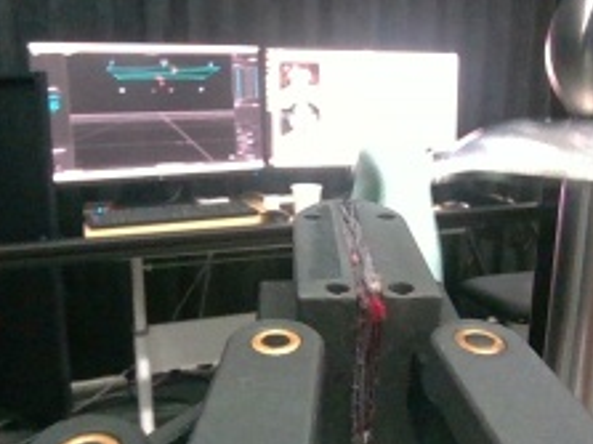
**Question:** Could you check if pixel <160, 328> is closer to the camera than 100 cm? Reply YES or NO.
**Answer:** NO

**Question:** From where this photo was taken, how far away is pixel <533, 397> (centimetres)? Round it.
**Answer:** 6 cm

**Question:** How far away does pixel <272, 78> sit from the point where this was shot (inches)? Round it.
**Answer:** 64 in

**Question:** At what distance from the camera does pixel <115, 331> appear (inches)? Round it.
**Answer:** 75 in

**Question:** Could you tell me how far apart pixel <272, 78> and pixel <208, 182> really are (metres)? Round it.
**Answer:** 0.34 m

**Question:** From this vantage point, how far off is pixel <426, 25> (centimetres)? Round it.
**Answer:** 223 cm

